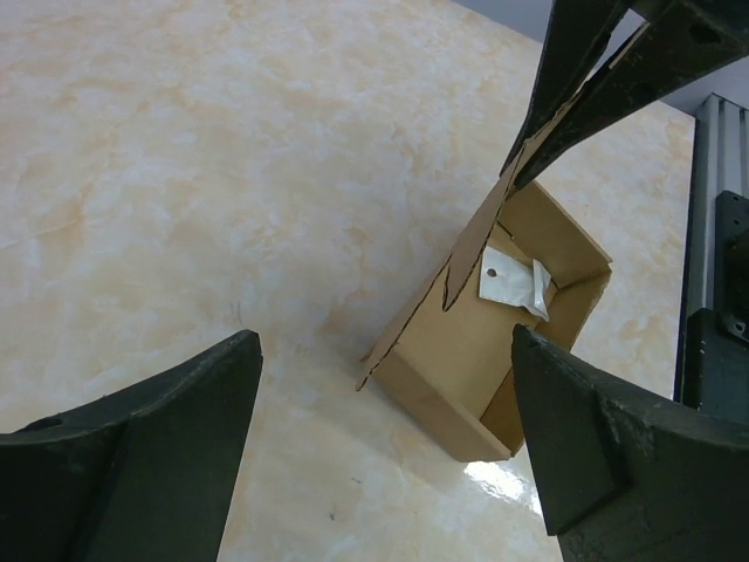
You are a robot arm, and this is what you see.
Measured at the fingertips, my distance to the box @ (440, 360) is 173 mm.
